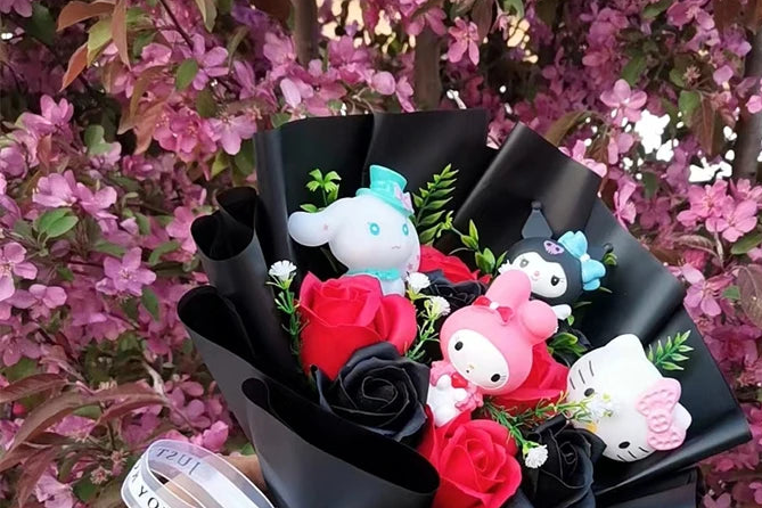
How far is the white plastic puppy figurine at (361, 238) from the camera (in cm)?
64.6
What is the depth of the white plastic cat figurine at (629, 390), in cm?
62.1
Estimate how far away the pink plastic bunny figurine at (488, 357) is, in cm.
59.7
